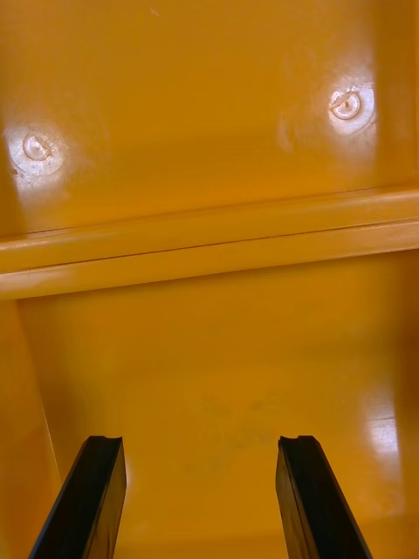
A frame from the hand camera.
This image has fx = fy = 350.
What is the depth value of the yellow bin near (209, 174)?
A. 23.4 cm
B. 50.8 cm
A

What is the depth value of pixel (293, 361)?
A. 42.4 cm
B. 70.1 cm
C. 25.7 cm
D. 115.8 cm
C

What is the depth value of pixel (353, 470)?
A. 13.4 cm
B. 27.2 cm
B

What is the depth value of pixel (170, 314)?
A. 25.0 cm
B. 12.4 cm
A

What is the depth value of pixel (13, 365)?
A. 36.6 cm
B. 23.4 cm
B

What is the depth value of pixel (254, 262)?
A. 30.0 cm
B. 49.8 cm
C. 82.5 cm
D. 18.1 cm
D

